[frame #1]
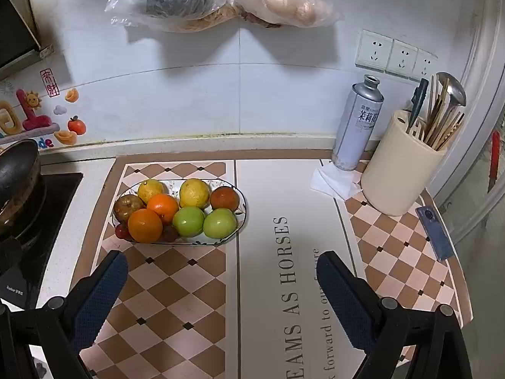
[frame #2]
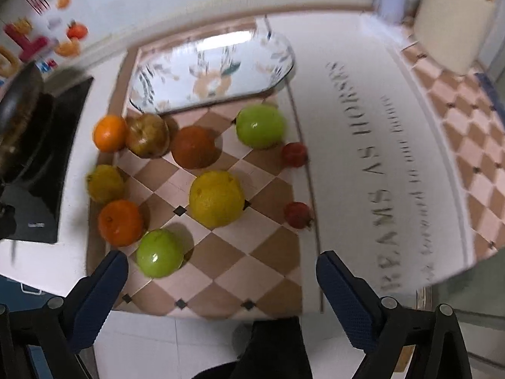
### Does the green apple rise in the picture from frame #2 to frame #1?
no

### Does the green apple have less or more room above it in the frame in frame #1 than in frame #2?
more

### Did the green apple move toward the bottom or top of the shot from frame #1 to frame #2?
top

